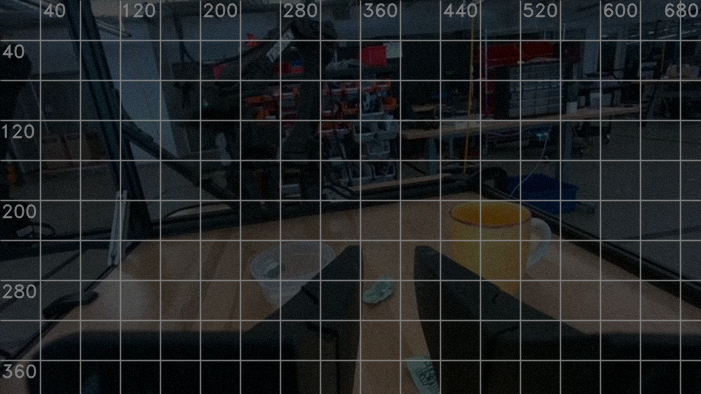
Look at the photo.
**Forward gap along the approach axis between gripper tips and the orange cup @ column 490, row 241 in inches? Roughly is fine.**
Looks like 9 inches.

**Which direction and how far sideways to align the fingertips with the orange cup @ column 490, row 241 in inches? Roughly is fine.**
5 inches right, roughly.

